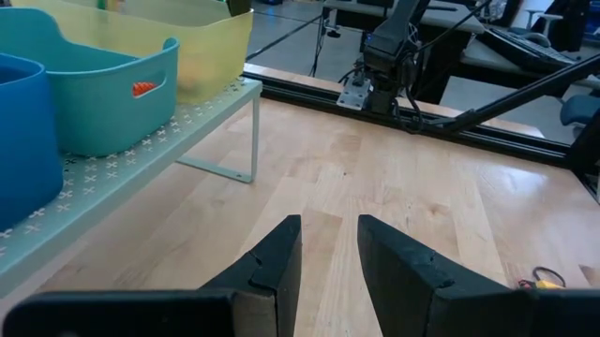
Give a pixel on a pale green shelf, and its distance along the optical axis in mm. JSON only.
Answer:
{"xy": [142, 154], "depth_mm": 204}

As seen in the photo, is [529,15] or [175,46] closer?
[175,46]

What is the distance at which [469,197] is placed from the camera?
438mm

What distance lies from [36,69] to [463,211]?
0.450 m

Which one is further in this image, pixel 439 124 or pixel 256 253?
pixel 439 124

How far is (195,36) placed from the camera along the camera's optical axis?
0.239m

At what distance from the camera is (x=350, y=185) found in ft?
1.397

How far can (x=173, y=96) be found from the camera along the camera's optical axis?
238mm

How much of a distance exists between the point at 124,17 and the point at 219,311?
0.890ft

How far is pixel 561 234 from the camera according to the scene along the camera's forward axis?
395 millimetres

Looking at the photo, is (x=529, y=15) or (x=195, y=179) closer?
(x=195, y=179)

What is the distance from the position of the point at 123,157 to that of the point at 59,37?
0.142 m

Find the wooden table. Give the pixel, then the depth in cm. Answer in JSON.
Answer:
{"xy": [394, 188], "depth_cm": 43.4}

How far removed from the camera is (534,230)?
15.52 inches

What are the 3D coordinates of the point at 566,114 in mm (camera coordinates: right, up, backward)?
(1544, 333, -1754)

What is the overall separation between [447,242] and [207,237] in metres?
0.277

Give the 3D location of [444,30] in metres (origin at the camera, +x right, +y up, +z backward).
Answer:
(0.397, 0.394, -0.839)

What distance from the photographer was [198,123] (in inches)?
9.81

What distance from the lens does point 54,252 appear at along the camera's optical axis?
0.148 m
